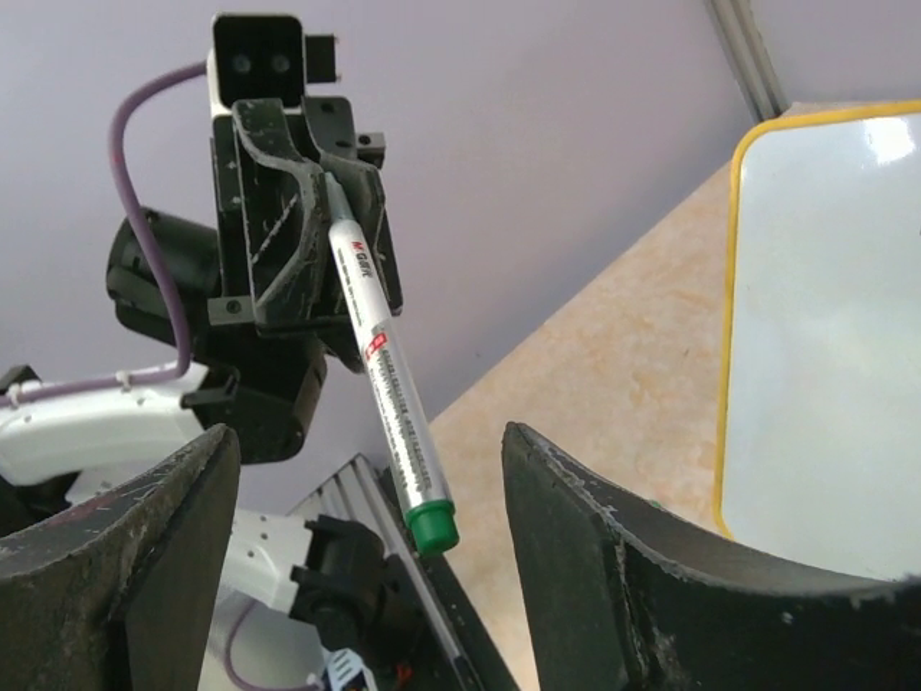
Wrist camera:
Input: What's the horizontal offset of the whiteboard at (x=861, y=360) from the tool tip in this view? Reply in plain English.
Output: For the whiteboard at (x=861, y=360): 10.1in right.
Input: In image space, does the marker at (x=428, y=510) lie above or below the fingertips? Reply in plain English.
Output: In the photo, the marker at (x=428, y=510) is below the fingertips.
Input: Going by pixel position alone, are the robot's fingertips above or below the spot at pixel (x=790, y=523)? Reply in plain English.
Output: In the shot, the robot's fingertips are above the spot at pixel (x=790, y=523).
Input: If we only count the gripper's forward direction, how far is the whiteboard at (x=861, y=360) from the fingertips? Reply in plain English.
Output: About 5.0in.
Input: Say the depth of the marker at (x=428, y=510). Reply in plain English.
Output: Roughly 4.9in from the viewpoint.
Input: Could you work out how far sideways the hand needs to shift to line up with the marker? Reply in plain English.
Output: Close to 0.5in right.
